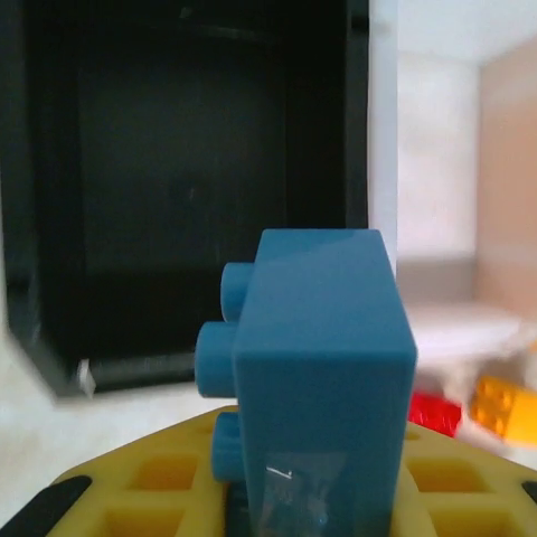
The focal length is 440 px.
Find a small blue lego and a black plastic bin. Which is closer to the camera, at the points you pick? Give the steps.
Small blue lego: at (312, 349), depth ≈ 4.9 cm
Black plastic bin: at (170, 129), depth ≈ 21.2 cm
Comparison: 4.9 < 21.2
Closer to the camera: small blue lego
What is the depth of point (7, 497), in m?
0.207
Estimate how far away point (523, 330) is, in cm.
23.5
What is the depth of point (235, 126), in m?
0.221
